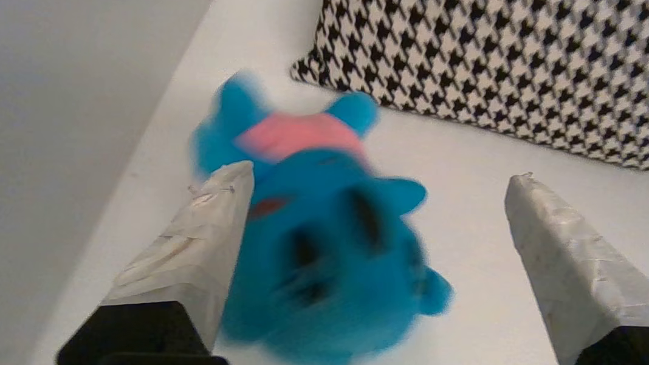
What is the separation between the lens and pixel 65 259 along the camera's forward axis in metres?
0.208

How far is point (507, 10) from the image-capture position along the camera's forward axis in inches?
14.54

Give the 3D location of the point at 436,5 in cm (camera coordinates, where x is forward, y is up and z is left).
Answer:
(37.6, 16.9, -10.7)

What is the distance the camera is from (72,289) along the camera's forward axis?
21.1 centimetres

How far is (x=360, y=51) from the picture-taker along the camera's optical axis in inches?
15.99

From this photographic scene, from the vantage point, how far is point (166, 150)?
1.015 feet

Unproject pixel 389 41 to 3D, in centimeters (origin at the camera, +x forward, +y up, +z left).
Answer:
(39.7, 14.1, -6.6)

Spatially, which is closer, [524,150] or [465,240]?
[465,240]

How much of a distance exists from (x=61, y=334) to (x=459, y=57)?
0.391m

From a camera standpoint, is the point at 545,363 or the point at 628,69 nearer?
the point at 545,363

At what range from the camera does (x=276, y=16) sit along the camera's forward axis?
19.94 inches

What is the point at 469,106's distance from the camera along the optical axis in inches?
16.70

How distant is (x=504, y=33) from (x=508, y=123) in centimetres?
10.0

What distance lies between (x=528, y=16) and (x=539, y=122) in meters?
0.116

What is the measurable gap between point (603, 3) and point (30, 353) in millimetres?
492

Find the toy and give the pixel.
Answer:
[320, 256]

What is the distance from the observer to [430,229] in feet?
1.029
